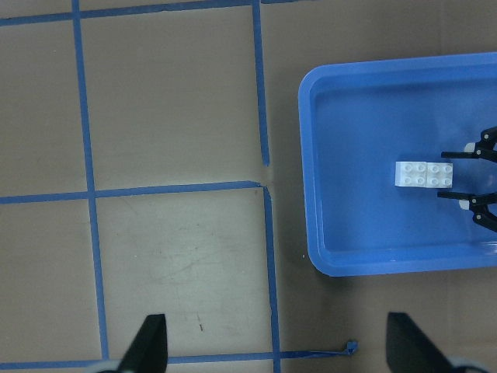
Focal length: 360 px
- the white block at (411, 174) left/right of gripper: Right
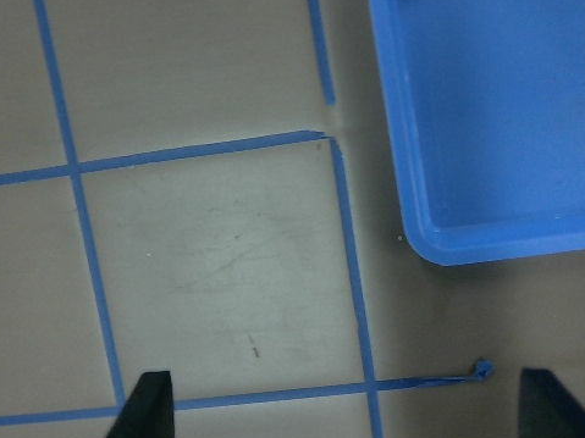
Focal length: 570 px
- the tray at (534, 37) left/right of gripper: Right
